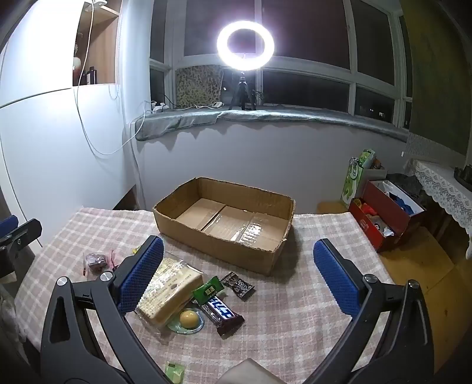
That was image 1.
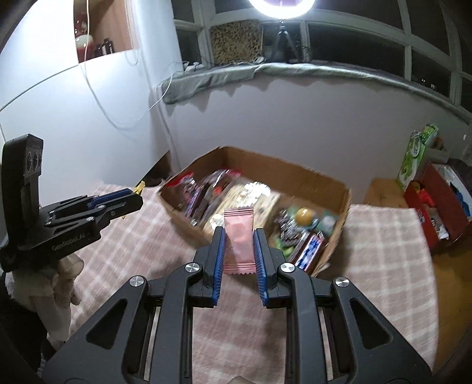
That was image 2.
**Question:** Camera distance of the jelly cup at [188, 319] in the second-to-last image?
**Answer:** 0.187 m

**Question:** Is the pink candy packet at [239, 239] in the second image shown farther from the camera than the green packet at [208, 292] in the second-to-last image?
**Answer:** No

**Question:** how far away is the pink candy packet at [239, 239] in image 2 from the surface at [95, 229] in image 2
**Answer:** 0.112 m

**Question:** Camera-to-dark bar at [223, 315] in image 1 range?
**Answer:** 0.194 m

